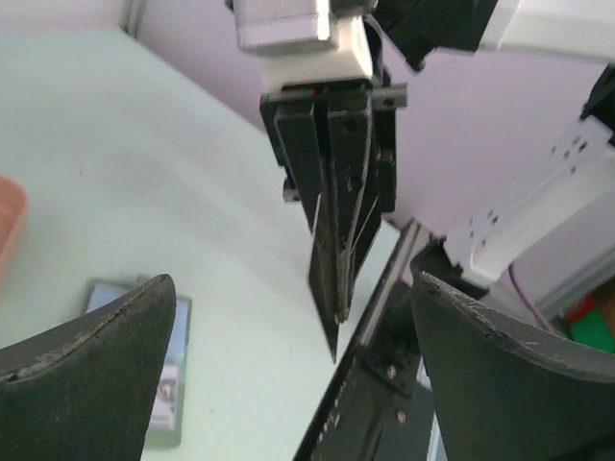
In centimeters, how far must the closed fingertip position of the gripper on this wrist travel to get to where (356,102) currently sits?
10.5

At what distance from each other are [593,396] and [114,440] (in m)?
0.10

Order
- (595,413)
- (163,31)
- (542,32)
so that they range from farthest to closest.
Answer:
(163,31)
(542,32)
(595,413)

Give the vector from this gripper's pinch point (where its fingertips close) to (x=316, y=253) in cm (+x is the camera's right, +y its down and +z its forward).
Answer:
(1.0, -0.5, 9.0)

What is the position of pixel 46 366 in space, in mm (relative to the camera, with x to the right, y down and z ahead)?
(-46, 24, 71)

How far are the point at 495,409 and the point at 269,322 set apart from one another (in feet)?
1.35

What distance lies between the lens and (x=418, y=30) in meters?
0.26

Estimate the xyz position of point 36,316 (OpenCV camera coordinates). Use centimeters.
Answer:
(-24.3, 7.7, 36.1)

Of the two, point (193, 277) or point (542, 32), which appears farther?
point (193, 277)

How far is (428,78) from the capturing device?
2.310 feet

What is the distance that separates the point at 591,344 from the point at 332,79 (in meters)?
0.77

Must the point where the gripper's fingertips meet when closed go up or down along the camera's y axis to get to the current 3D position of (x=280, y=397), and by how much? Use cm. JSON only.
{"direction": "down", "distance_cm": 15.3}

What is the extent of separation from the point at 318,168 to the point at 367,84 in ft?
0.16

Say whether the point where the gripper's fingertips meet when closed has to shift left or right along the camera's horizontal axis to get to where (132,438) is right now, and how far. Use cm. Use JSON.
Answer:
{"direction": "left", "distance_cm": 4.1}

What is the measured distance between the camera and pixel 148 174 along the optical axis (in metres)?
0.56

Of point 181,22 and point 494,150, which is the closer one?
point 494,150

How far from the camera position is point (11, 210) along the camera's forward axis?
0.41 meters

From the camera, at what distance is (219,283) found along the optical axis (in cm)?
48.7

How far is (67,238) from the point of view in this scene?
1.413ft

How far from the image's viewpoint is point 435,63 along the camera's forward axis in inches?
27.18

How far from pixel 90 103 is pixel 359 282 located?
48.4 centimetres

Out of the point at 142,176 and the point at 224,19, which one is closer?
the point at 142,176

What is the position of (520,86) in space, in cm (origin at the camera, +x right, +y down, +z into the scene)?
(33.6, -22.7, 65.8)

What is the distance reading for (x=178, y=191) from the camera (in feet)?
1.85

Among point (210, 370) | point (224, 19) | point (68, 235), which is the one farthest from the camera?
point (224, 19)

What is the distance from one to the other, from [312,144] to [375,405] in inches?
14.13

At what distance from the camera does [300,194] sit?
23.4 centimetres
